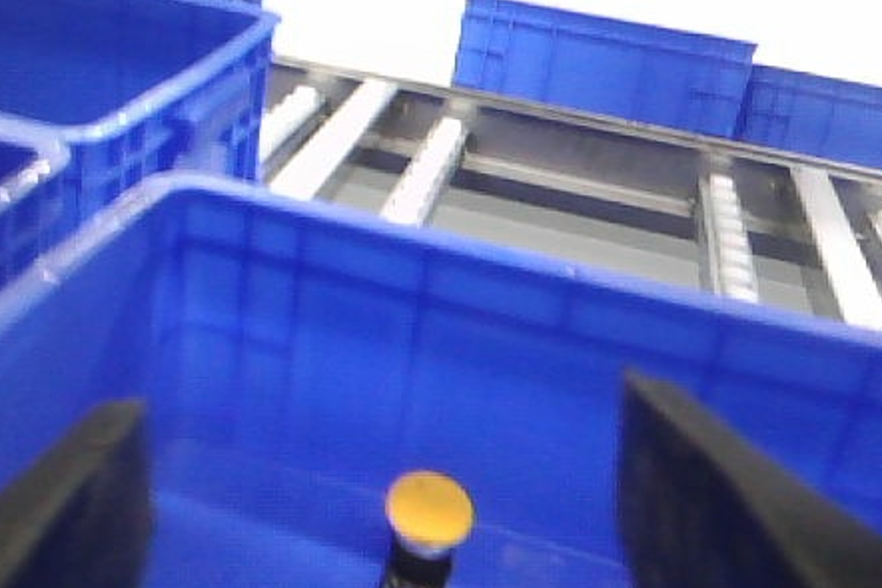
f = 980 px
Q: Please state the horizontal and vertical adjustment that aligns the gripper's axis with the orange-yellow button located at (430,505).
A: It's 2.4 cm right and 20.9 cm down in the gripper's frame.
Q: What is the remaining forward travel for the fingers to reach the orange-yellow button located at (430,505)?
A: About 25.9 cm, forward only.
